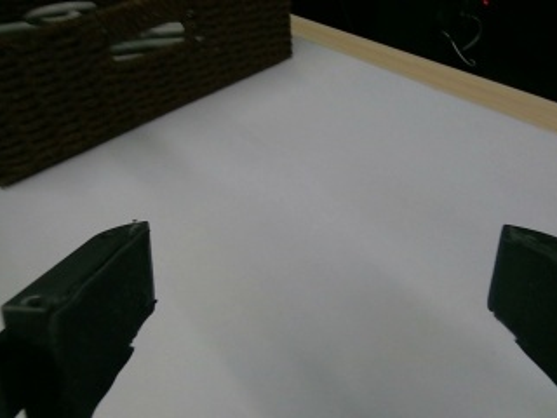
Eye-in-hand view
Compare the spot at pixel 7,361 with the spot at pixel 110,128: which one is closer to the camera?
spot at pixel 7,361
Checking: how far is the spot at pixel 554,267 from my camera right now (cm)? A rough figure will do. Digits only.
7
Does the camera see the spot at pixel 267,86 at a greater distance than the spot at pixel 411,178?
yes
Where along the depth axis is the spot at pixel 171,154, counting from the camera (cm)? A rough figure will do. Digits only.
39
